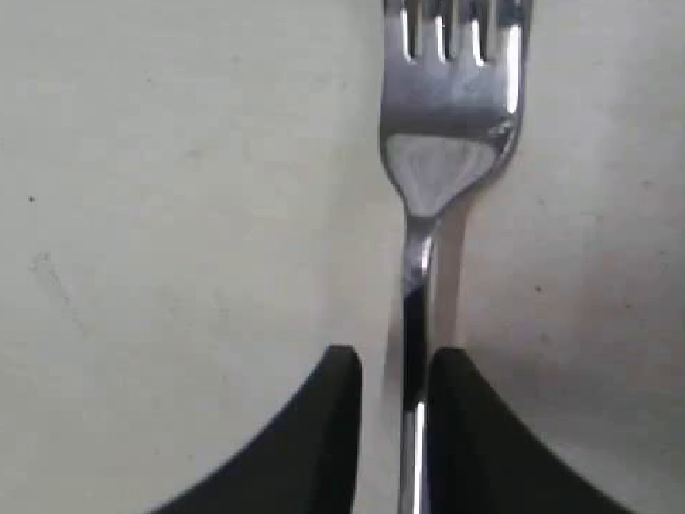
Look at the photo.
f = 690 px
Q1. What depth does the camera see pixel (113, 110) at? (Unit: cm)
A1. 15.9cm

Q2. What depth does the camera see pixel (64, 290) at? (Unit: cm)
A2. 17.9cm

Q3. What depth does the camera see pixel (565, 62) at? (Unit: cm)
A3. 10.8cm

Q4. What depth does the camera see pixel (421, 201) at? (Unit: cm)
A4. 12.4cm

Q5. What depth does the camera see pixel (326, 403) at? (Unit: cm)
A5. 9.5cm

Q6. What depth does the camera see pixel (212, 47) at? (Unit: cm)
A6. 14.2cm

